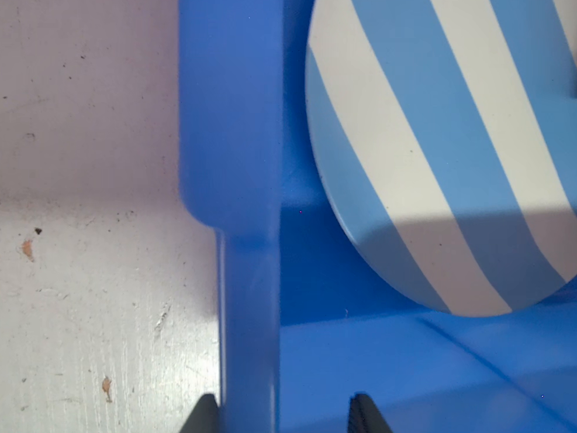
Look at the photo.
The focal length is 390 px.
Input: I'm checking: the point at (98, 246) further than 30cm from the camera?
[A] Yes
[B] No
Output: [B]
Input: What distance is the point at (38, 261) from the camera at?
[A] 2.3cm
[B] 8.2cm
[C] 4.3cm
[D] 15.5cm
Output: [D]
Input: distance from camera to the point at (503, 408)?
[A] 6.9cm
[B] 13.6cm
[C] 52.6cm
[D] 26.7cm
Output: [B]
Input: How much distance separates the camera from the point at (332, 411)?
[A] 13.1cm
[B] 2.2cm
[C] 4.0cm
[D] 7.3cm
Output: [A]
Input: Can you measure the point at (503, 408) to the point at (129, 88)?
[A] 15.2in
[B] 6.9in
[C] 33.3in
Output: [B]
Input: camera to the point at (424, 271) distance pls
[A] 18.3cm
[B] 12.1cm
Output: [A]
